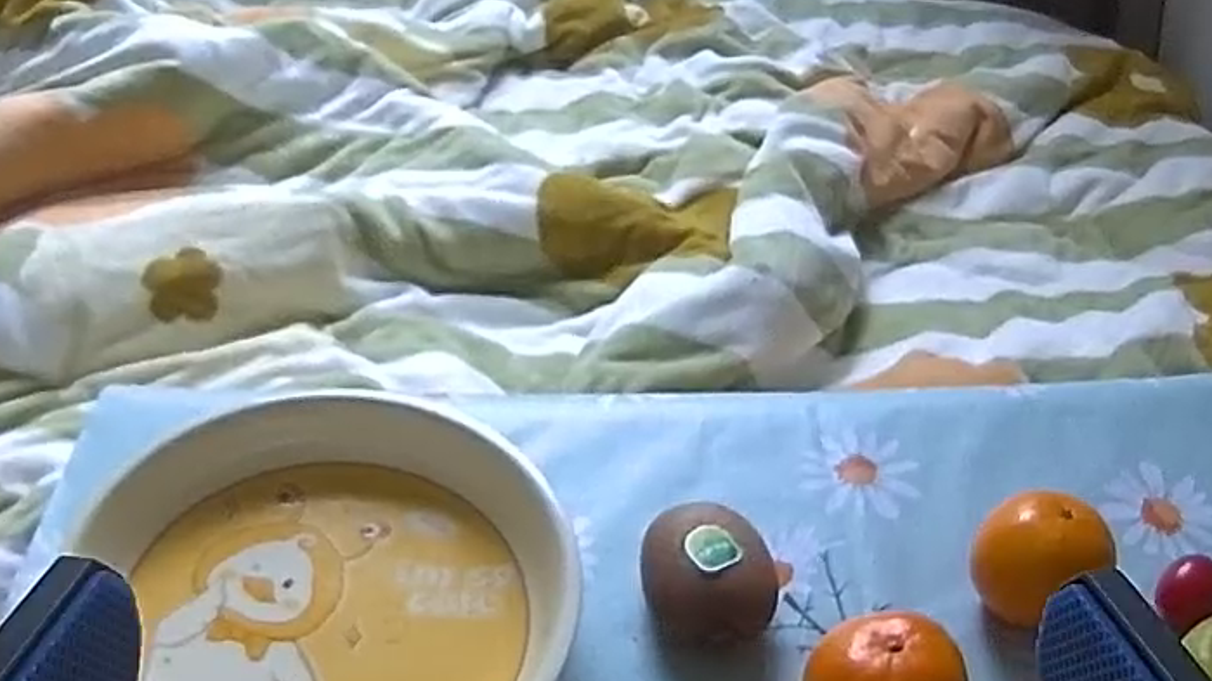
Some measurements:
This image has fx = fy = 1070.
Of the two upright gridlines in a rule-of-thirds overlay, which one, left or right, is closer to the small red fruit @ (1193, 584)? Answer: right
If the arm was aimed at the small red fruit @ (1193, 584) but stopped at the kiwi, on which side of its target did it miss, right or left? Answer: left
